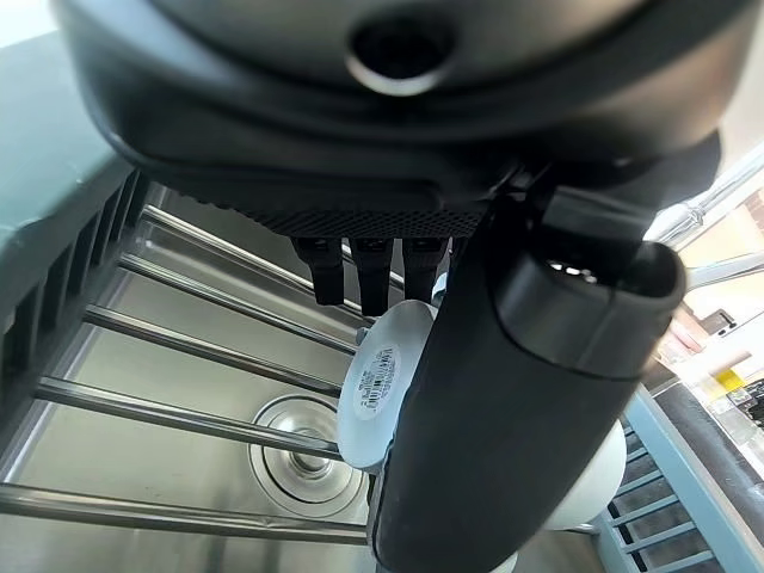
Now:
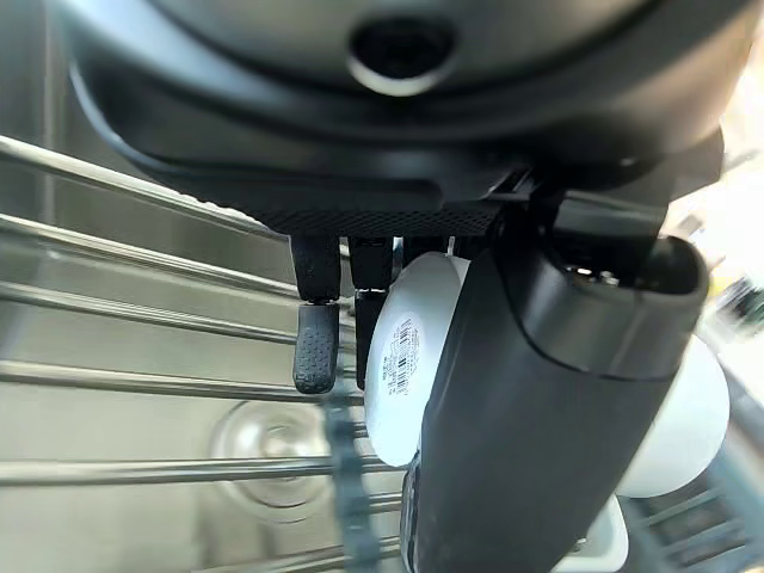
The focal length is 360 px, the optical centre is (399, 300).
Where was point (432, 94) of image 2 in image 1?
on the gripper
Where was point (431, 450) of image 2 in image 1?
on the gripper
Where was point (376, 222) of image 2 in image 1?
on the gripper
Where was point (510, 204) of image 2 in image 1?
on the gripper
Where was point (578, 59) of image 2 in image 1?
on the gripper
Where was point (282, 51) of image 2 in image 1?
on the gripper
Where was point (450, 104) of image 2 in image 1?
on the gripper
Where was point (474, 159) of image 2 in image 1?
on the gripper
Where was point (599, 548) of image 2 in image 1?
out of view
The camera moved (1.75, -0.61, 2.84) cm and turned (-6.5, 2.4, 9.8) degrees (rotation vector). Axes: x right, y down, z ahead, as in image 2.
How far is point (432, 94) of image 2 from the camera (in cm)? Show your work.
In image 1: it moves with the camera, so can't triangulate
Depth by eye ≈ 4.5 cm
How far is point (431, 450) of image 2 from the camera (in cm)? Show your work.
In image 1: it moves with the camera, so can't triangulate
Depth by eye ≈ 7.4 cm
